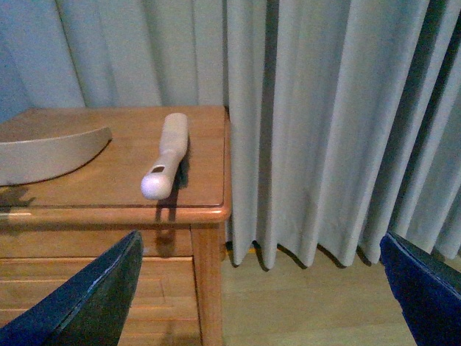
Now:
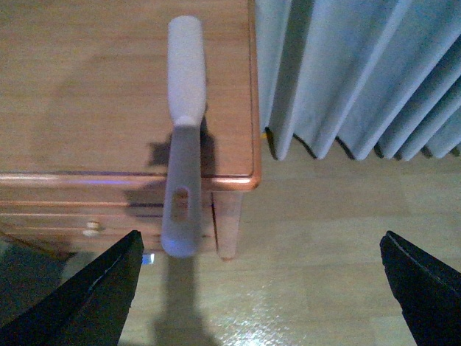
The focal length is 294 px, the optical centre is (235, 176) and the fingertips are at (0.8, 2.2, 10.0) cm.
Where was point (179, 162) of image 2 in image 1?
[160, 162]
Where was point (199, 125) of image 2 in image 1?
[178, 155]
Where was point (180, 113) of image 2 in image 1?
[166, 148]
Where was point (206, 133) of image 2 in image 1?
[187, 183]
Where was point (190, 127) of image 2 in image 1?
[171, 152]
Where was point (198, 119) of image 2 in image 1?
[178, 152]
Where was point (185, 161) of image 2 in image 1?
[165, 162]
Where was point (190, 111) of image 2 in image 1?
[172, 147]
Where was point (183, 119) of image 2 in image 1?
[167, 150]
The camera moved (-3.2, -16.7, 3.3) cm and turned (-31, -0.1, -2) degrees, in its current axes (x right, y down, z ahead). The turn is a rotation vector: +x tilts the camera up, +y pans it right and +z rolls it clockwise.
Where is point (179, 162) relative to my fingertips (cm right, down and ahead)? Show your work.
In image 1: (160, 162)
Lens distortion: small
Corrected for the turn = (160, 162) rotated by (31, 0.1, 2) degrees = (149, -24)
Parallax in y = -24 - 162 = -186 px
Pixels from centre = -24 - 176 = -200 px
Depth = (focal length * move down - pixels from centre * move ahead) / parallax = (294 * (-16.7) - (-200) * 3.3) / (-186) = (-4909.8 - (-660)) / (-186) = -4249.8 / (-186) = 22.8 cm
Right of the camera = (x - centre x) * depth / focal length = (179 - 235) * 22.8 / 294 = -4.3 cm
Down from the camera = (y - centre y) * depth / focal length = (162 - 176) * 22.8 / 294 = -1.1 cm
From the fingertips = (right, down, depth) - fingertips = (-4.3, -1.1, 22.8) - (0.8, 2.2, 10.0) = (-5.1, -3.3, 12.8) cm
Is that point where the fingertips would close? no
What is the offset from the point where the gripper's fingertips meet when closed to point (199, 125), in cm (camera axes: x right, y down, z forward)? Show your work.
In image 1: (178, 155)
Lens distortion: small
Corrected for the turn = (178, 155) rotated by (31, 0.1, 2) degrees = (170, -33)
Parallax in y = -33 - 125 = -158 px
Pixels from centre = -33 - 176 = -209 px
Depth = (focal length * move down - pixels from centre * move ahead) / parallax = (294 * (-16.7) - (-209) * 3.3) / (-158) = (-4909.8 - (-689.7)) / (-158) = -4220.1 / (-158) = 26.7 cm
Right of the camera = (x - centre x) * depth / focal length = (199 - 235) * 26.7 / 294 = -3.3 cm
Down from the camera = (y - centre y) * depth / focal length = (125 - 176) * 26.7 / 294 = -4.6 cm
From the fingertips = (right, down, depth) - fingertips = (-3.3, -4.6, 26.7) - (0.8, 2.2, 10.0) = (-4.1, -6.8, 16.7) cm
Is that point where the fingertips would close? no
